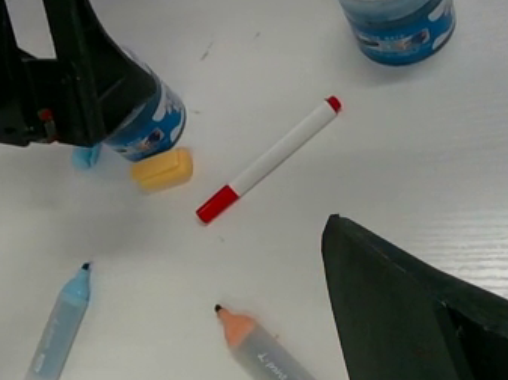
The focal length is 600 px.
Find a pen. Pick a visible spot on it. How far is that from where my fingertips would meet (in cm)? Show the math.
Where the fingertips would meet: pixel (150, 233), depth ≈ 14.9 cm
Pen: pixel (273, 160), depth ≈ 40.3 cm
Ahead = object depth − fingertip depth = 40.3 − 14.9 = 25.4 cm
Right of the fingertips ≈ 7.4 cm
Down from the fingertips ≈ -1.6 cm
Total distance = √(ahead² + right² + down²) = √(25.4² + 7.4² + (-1.6)²) = 26.5 cm
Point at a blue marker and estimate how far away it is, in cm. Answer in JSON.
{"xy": [59, 338], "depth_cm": 42.0}
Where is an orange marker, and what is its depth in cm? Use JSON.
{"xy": [282, 376], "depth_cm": 33.9}
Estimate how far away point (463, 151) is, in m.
0.35
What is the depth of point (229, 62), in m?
0.46
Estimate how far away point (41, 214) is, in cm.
49.1
